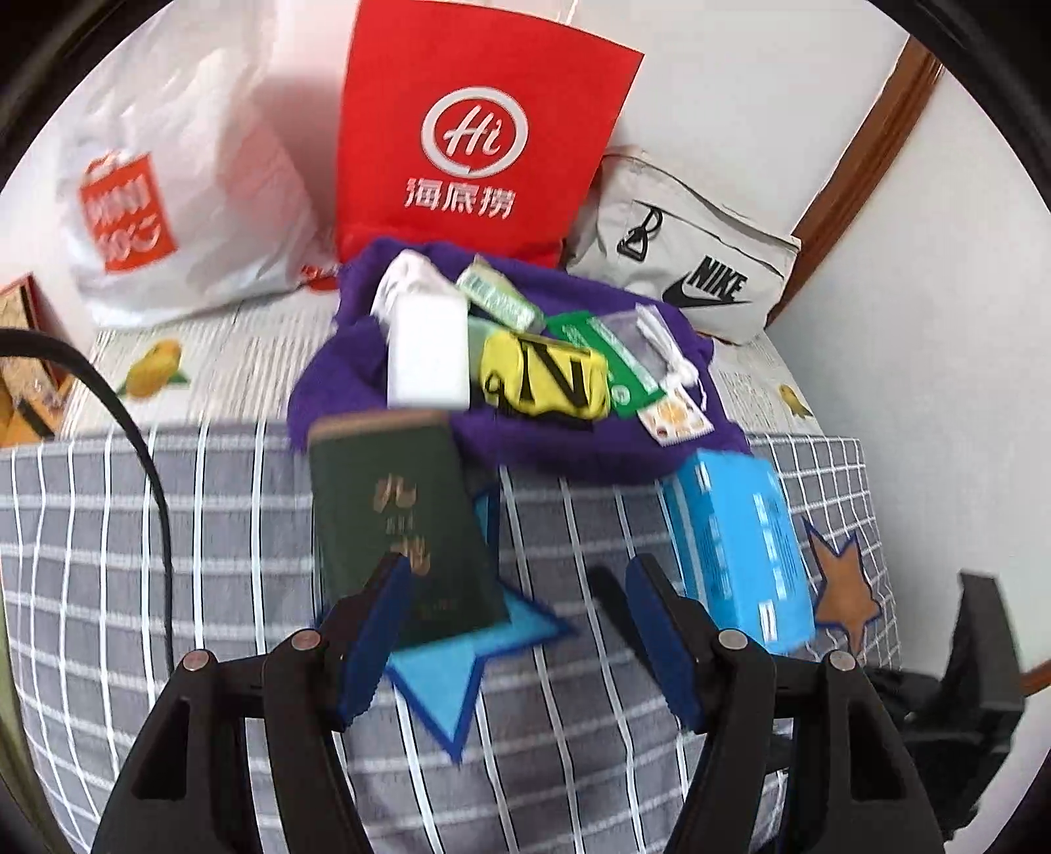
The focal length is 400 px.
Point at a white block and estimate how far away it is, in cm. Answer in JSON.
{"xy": [427, 354], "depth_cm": 24.6}
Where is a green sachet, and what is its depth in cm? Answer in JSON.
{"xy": [617, 368], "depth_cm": 35.0}
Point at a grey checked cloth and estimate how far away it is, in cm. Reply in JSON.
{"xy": [196, 525], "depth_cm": 18.7}
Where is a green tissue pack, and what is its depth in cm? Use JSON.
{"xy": [498, 300], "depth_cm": 30.5}
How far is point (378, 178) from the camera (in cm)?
27.0
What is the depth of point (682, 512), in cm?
28.5
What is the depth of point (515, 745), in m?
0.186
